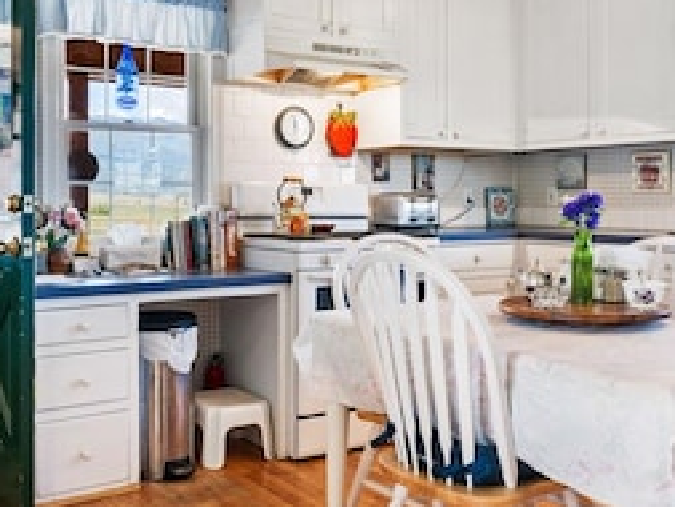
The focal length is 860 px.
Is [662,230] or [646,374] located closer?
[646,374]

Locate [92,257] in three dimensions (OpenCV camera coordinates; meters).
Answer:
(-1.11, 0.01, 3.89)

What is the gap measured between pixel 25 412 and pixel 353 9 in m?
2.46

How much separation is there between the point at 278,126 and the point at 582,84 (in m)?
1.61

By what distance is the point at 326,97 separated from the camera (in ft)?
15.2

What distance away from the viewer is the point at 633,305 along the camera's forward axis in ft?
7.81

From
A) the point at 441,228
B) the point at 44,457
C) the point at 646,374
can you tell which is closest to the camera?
the point at 646,374

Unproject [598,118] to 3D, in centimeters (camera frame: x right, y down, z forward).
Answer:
(134, -70, 440)

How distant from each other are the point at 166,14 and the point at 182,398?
1.76 m

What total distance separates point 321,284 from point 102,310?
957mm

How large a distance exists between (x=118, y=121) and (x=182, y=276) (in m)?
0.86

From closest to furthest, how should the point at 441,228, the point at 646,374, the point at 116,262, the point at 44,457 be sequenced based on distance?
the point at 646,374
the point at 44,457
the point at 116,262
the point at 441,228

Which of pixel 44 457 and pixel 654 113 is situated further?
pixel 654 113

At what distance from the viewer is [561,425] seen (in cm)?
181

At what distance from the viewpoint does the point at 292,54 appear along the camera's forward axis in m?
4.02

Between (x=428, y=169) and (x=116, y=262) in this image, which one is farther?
(x=428, y=169)

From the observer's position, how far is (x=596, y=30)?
4.39 metres

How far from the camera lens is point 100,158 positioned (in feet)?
13.0

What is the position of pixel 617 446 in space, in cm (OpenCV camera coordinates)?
(55, 38, 170)

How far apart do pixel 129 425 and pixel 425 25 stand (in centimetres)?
254

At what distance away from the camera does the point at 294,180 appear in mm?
4293

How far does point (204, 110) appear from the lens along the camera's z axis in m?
4.19

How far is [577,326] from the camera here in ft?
7.41
